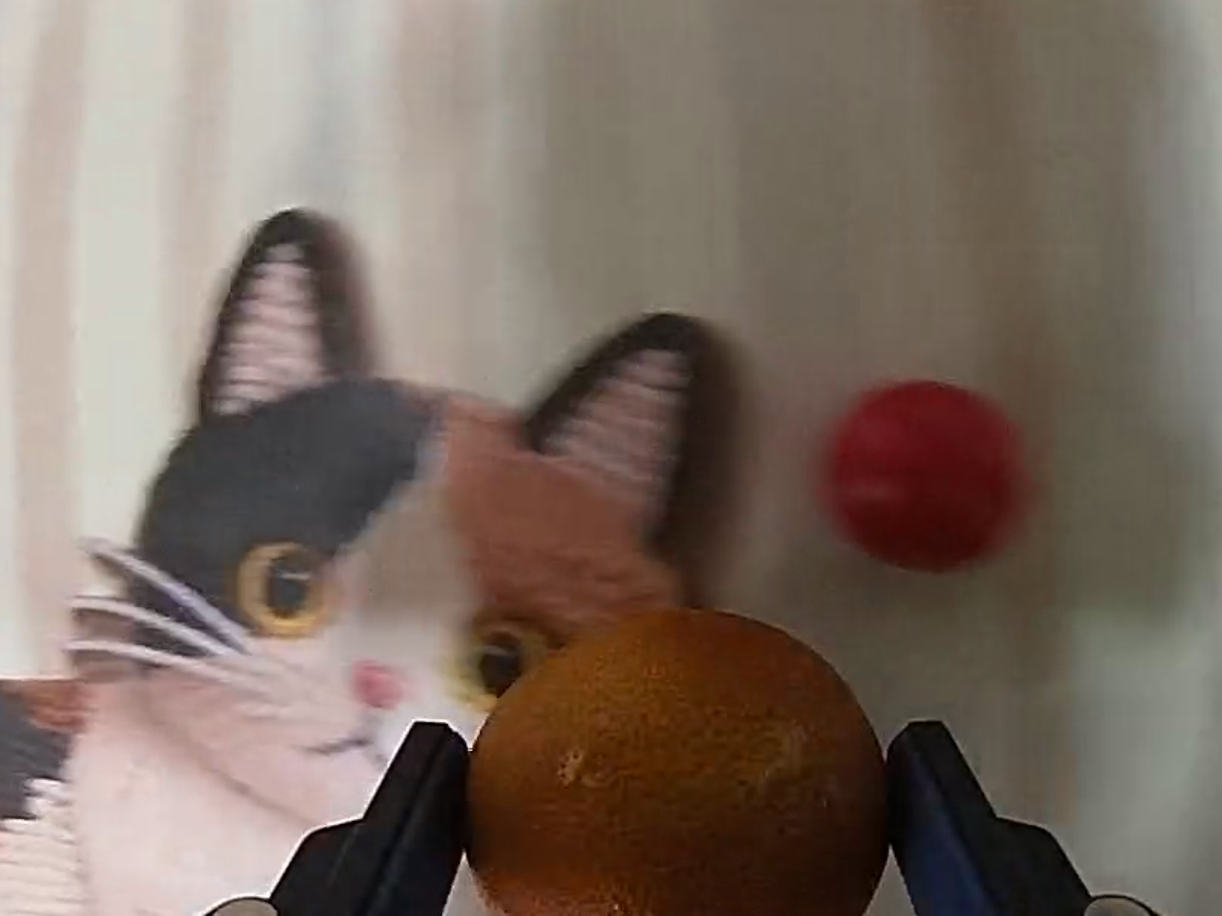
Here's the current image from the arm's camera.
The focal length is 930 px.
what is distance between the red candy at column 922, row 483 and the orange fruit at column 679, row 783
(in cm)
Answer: Around 5.6 centimetres, point to point.
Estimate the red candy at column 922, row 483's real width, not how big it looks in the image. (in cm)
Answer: Best guess: 3.0 centimetres.
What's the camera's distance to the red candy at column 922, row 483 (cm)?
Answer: It's 12.6 centimetres away.
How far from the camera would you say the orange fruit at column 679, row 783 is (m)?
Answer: Maybe 0.096 metres.
